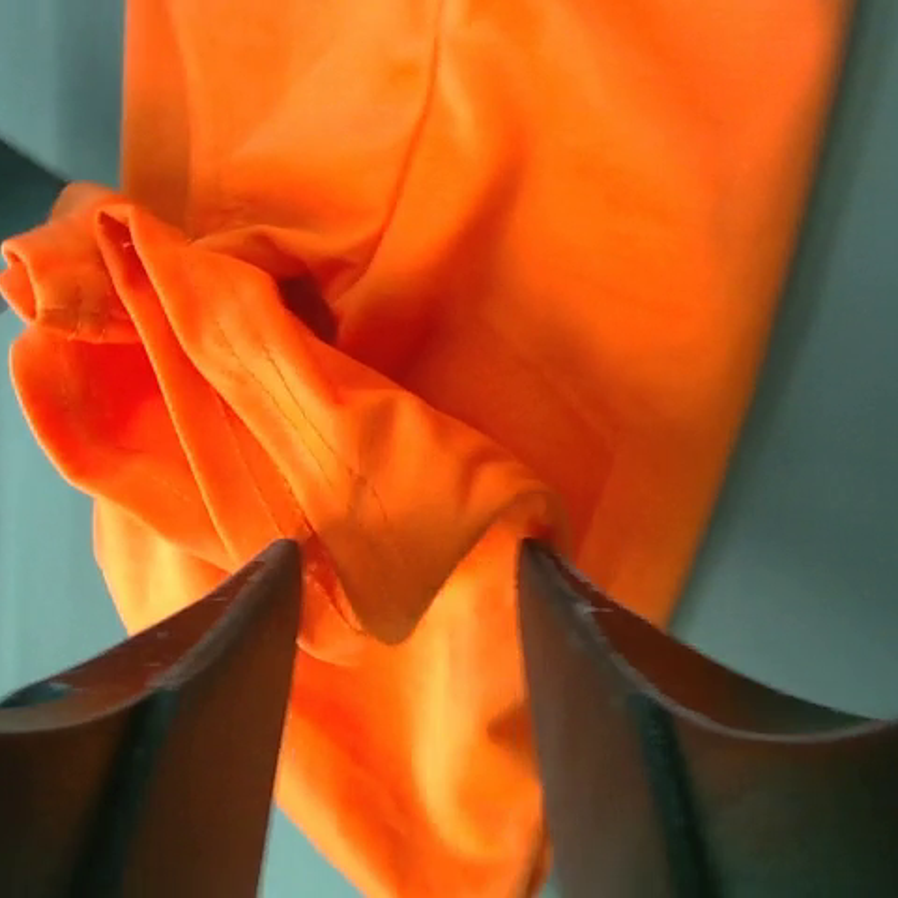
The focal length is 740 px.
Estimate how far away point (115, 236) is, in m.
0.16
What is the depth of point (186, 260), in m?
0.15
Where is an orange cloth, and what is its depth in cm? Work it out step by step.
Location: (535, 201)
Edges: (1, 280), (718, 479)
Apparent size = sqrt((718 - 1)^2 + (479 - 280)^2) = 744 px
Real size ≈ 16.3 cm
Depth = focal length * real size / apparent size = 740 * 16.3 / 744 = 16.2 cm
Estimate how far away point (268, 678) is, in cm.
11.2
